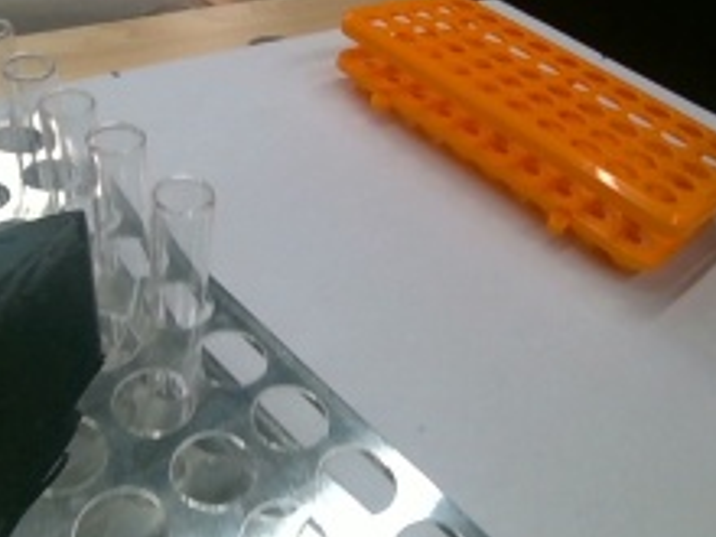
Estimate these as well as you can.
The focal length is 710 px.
Depth comparison of pixel (369, 304) and pixel (96, 457): the farther is pixel (369, 304).
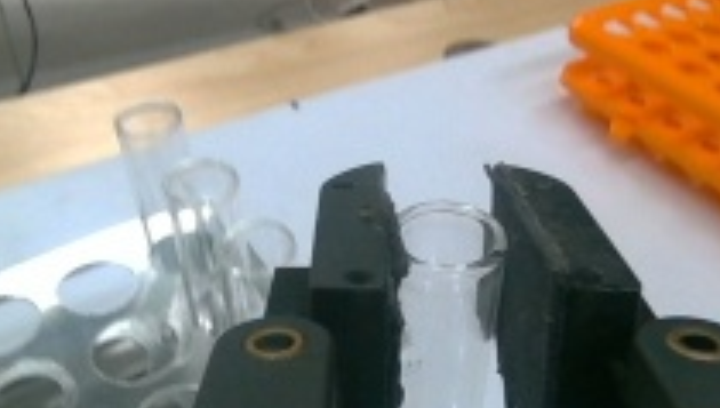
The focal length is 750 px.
Depth comparison of pixel (550, 77) and pixel (97, 375): the farther is pixel (550, 77).
